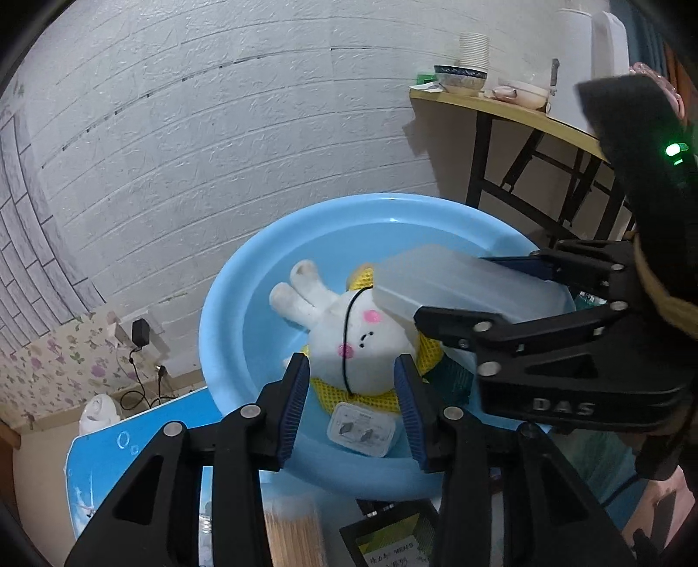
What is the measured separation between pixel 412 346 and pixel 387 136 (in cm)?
57.5

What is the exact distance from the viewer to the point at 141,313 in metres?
0.56

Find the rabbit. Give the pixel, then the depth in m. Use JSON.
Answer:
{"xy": [358, 331], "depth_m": 0.176}

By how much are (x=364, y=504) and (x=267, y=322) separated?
0.500ft

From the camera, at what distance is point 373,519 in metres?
0.12

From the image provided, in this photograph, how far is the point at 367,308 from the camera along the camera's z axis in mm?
181

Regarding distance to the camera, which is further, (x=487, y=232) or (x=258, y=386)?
(x=487, y=232)

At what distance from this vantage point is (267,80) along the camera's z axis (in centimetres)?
38.1

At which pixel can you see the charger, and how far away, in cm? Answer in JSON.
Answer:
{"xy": [361, 429], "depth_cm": 13.9}

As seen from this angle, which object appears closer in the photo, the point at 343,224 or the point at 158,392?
the point at 343,224

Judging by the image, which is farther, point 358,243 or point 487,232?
point 358,243

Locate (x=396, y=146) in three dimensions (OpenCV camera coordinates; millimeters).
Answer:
(116, -364, 597)

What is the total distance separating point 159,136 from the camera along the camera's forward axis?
13.82 inches

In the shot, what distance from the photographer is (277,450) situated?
62 mm

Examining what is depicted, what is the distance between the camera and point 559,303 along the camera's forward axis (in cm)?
11.5

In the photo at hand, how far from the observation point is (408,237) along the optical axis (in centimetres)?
26.2

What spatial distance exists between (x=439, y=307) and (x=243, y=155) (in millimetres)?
513

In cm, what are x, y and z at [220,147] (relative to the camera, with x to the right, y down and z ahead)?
(-25.9, -28.7, 43.2)

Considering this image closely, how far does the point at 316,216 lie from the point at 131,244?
1.661ft

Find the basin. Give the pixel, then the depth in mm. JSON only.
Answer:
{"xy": [227, 305], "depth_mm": 169}
